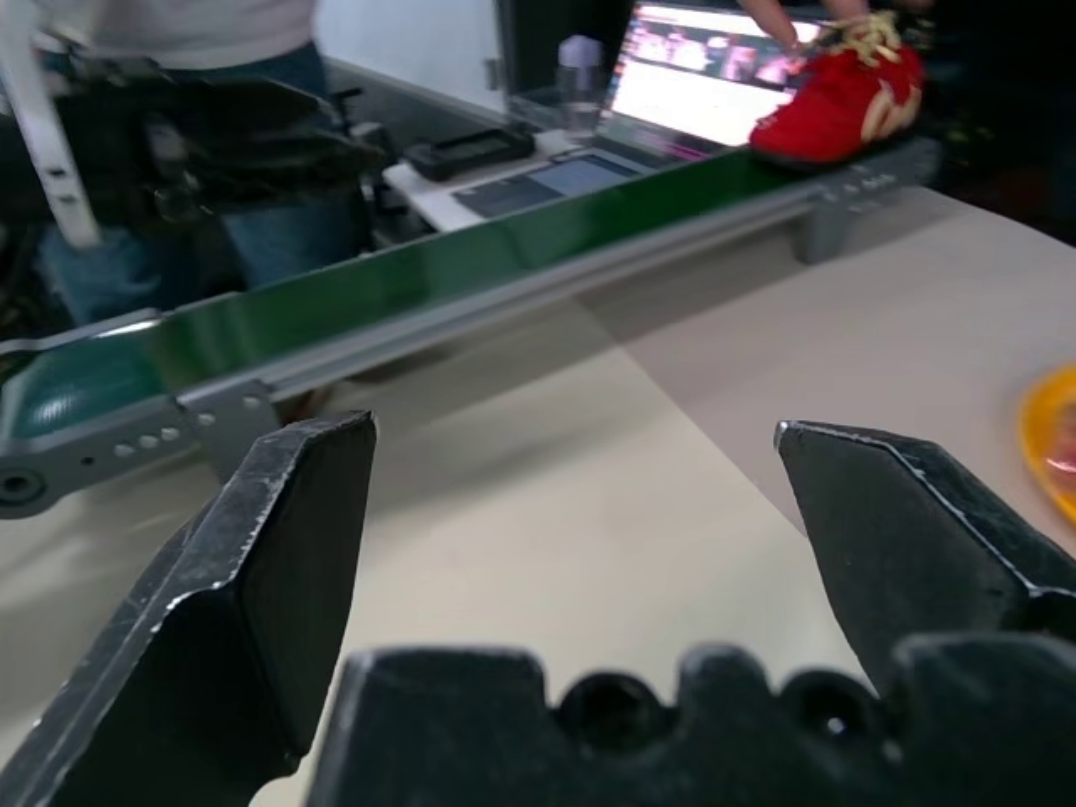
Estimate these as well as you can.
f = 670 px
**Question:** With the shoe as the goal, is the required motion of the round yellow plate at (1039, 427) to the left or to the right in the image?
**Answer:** Left

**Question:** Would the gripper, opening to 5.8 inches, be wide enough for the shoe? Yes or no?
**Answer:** Yes

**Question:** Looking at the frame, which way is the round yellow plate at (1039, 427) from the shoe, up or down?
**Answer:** Down

